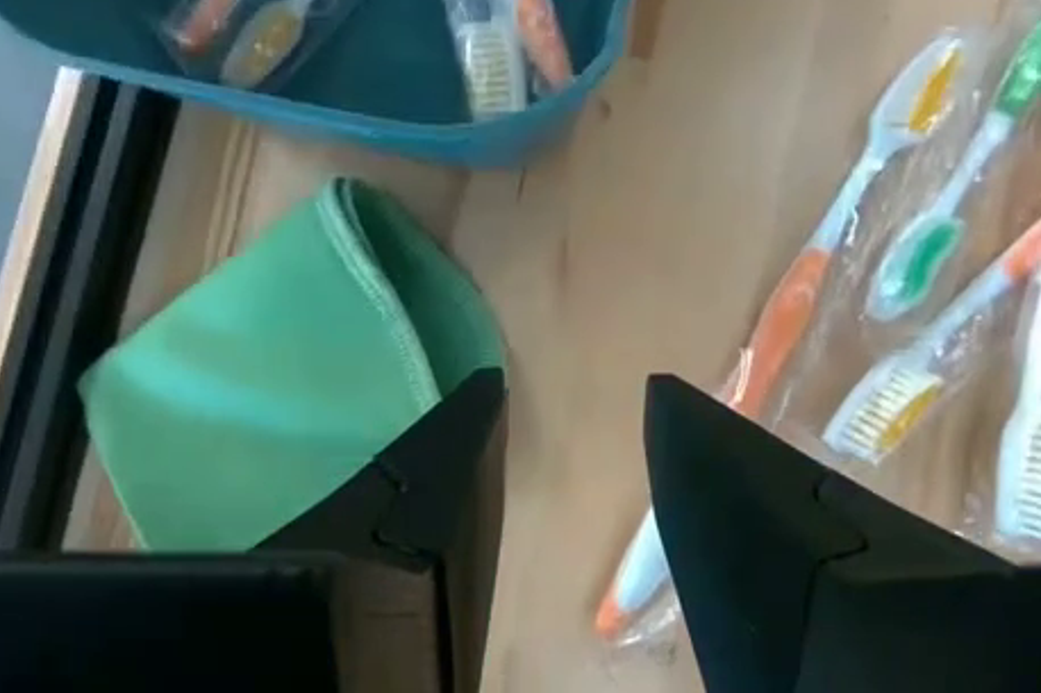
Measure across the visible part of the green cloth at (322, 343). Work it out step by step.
Real span: about 11.3 cm
Edges: (119, 497), (442, 253)
Apparent span = sqrt((442 - 119)^2 + (497 - 253)^2) = 405 px
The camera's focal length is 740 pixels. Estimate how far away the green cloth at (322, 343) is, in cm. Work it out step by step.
Distance = focal length * real span / apparent span = 740 * 11.3 / 405 = 20.6 cm
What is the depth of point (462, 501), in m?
0.068
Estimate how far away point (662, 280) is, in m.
0.209
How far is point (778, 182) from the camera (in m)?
0.207
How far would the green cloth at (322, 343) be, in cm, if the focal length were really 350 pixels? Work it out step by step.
Distance = focal length * real span / apparent span = 350 * 11.3 / 405 = 9.8 cm
